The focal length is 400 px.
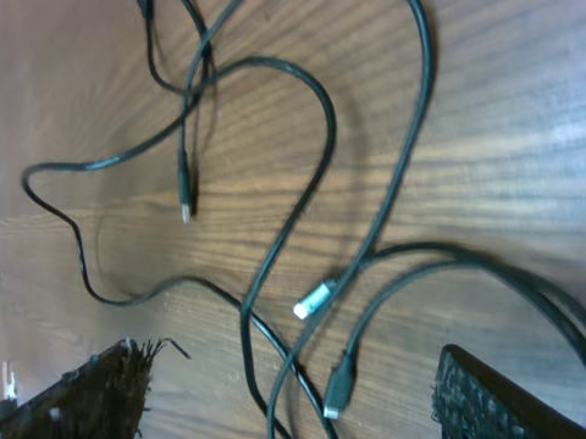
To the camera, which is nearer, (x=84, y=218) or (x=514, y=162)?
(x=514, y=162)

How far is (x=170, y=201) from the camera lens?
1.018 feet

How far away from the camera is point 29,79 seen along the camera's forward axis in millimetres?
543

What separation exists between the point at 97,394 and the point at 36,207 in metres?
0.62

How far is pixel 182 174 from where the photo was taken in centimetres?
28.0

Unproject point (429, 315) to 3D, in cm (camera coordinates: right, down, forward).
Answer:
(5.9, 4.1, 17.0)

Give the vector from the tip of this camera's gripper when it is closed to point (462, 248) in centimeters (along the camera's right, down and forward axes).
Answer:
(6.7, -2.3, 6.2)

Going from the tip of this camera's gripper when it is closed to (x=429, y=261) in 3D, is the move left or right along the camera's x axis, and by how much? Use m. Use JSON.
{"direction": "right", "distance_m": 0.057}

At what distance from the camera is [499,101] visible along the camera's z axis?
14.2cm

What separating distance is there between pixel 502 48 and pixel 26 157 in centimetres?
65.6

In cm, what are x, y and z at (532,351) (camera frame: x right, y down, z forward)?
(8.8, 4.8, 14.3)

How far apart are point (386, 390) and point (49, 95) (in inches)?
20.40

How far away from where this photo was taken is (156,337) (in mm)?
351

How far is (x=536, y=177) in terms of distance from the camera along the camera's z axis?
136mm

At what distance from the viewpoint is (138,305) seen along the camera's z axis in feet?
1.21

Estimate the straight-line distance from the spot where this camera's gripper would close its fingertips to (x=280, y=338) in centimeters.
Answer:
14.7

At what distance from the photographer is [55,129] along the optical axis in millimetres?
485

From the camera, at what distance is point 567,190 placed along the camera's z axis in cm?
13.1

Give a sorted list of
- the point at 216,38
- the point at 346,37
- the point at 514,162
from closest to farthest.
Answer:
the point at 514,162, the point at 346,37, the point at 216,38

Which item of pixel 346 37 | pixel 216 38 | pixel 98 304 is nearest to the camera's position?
pixel 346 37

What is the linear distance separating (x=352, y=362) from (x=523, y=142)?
12.8cm

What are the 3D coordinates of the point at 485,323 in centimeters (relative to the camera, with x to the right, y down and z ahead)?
(7.5, 4.1, 15.4)

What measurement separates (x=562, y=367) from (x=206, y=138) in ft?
0.75

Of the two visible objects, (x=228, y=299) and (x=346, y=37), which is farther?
(x=228, y=299)

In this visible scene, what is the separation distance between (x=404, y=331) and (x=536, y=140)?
95mm

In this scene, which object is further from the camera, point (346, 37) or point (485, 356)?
point (346, 37)

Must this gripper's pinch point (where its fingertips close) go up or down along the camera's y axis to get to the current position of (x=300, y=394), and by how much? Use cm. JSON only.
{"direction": "down", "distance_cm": 6.8}
